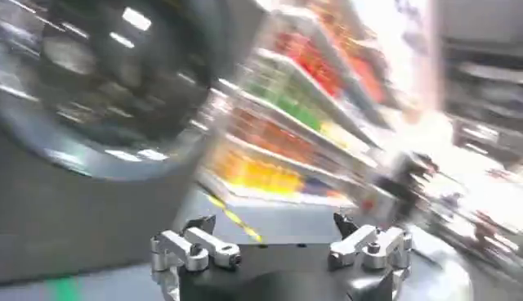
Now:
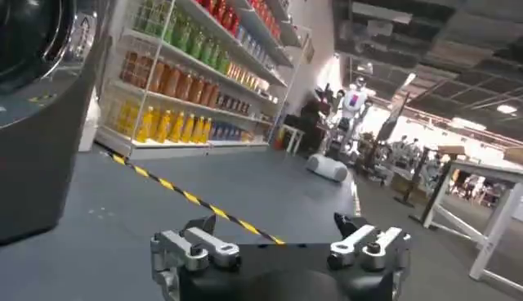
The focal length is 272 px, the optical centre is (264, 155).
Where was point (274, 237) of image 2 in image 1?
out of view
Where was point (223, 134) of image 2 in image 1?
[312, 190]
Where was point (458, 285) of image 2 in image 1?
out of view
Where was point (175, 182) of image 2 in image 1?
[261, 234]
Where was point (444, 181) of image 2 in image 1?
out of view
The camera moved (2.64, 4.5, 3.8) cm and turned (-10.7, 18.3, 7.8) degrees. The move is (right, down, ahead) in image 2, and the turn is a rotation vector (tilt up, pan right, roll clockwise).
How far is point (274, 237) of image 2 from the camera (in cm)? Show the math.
In image 1: out of view, so can't triangulate
Estimated depth ≈ 138.0 cm
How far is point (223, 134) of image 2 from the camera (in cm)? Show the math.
In image 1: (312, 190)
Lens distortion: small
Corrected for the turn = (312, 190) rotated by (10.7, -18.3, -7.8) degrees = (225, 138)
Disparity in y = 138 − 134 = 4 px, too small to triangulate
Estimated depth ≈ 298.6 cm
